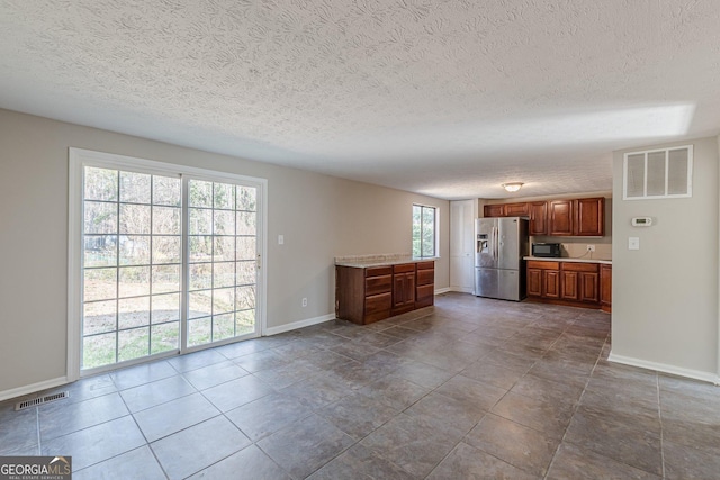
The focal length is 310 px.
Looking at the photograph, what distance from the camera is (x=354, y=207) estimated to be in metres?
5.53

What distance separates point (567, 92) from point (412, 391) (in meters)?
2.58

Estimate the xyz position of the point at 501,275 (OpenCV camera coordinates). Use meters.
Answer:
(3.07, 0.78, 6.85)

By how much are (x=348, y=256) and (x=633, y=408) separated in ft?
12.8

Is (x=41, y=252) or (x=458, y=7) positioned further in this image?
(x=41, y=252)

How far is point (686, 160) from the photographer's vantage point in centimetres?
313

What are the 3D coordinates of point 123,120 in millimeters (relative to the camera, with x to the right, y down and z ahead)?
(-2077, -1046, 2760)

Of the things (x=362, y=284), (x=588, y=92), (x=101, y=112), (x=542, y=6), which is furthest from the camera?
(x=362, y=284)

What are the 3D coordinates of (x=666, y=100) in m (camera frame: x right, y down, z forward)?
(2.18, -0.99, 2.24)

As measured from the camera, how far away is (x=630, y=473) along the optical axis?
1.78 m

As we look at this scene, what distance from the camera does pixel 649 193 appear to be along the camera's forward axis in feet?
10.8

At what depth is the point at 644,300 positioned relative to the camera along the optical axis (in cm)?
333

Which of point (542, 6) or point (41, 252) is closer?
point (542, 6)

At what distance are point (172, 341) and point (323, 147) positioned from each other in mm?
2760

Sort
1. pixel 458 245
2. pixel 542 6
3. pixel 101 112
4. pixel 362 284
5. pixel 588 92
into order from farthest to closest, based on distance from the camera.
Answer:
1. pixel 458 245
2. pixel 362 284
3. pixel 101 112
4. pixel 588 92
5. pixel 542 6

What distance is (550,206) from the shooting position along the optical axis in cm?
675

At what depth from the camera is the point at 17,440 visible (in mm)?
2041

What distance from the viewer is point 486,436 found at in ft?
6.94

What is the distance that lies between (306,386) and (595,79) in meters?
3.14

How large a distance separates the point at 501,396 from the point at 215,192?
12.2 feet

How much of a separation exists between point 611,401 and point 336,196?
414 cm

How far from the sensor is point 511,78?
6.42 ft
